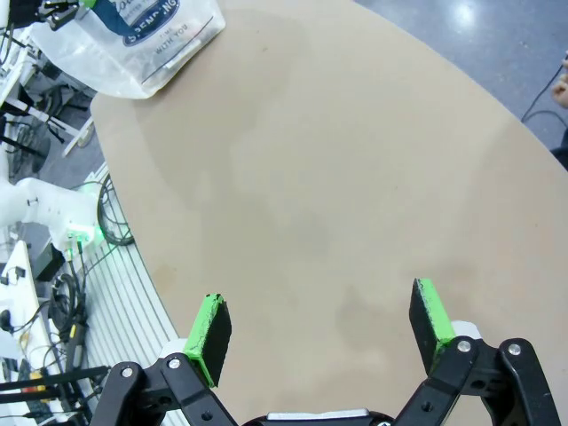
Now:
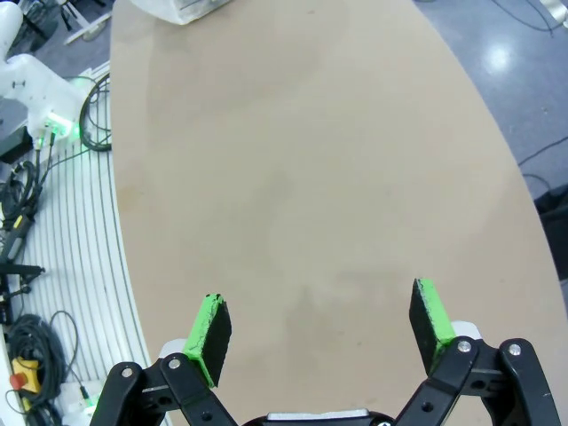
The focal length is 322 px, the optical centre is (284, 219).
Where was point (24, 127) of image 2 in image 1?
[50, 244]
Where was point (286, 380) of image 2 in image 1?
[360, 397]
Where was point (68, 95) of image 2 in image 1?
[81, 203]
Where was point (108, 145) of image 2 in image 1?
[132, 237]
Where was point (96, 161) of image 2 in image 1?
[127, 254]
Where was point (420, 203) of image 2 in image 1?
[428, 185]
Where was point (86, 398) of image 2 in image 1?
out of view
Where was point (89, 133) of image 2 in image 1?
[111, 231]
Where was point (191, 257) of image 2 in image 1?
[236, 313]
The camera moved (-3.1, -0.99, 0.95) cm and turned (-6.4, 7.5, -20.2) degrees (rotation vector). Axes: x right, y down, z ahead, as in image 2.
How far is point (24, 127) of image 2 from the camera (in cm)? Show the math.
Match in image 1: (50, 244)
Lens distortion: too large to triangulate
Estimated depth ≈ 70.6 cm
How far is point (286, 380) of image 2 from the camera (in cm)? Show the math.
Match in image 1: (360, 397)
Lens distortion: too large to triangulate
Estimated depth ≈ 37.9 cm
